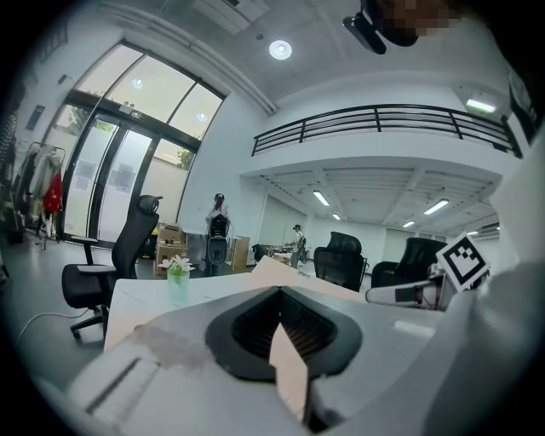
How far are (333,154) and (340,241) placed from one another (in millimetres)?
1502

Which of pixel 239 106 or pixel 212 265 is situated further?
pixel 239 106

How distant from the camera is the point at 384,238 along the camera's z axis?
3.785 m

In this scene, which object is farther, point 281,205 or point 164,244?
point 281,205

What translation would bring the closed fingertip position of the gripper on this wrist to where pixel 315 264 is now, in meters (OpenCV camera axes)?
(0.278, 0.261, 0.768)

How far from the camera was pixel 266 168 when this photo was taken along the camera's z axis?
2606 millimetres

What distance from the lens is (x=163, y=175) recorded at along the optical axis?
201.0 centimetres

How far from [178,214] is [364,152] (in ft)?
11.451

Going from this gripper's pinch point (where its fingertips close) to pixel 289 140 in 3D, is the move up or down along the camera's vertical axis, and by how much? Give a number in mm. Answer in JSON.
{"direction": "up", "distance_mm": 1783}

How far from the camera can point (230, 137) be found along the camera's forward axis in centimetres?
275.0

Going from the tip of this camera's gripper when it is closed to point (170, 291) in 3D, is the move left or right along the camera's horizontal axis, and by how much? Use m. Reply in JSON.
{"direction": "left", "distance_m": 0.363}

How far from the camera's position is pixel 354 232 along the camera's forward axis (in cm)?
450.7

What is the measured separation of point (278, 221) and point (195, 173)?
3011mm

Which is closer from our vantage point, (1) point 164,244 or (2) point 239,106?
(1) point 164,244

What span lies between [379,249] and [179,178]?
6.288 metres

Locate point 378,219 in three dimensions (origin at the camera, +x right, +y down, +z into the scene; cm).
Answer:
(376.6, -6.4, 397.2)

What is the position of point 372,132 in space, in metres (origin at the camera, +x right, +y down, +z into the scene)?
(1.561, -1.436, 1.528)

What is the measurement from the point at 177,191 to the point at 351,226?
18.436ft

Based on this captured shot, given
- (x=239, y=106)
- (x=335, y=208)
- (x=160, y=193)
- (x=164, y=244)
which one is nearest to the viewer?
(x=164, y=244)

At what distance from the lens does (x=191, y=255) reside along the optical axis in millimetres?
2143

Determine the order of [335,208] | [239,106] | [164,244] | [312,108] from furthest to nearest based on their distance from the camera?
[335,208] → [239,106] → [312,108] → [164,244]

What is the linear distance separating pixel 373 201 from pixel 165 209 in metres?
5.189

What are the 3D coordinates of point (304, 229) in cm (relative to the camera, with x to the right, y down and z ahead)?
(122.1, 36.6, 539.1)

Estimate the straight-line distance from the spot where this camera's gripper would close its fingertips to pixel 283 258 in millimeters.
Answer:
4289

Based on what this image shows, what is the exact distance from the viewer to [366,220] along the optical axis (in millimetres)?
4201

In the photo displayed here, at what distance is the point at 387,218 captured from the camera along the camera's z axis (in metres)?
3.584

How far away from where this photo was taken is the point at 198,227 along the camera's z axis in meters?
2.498
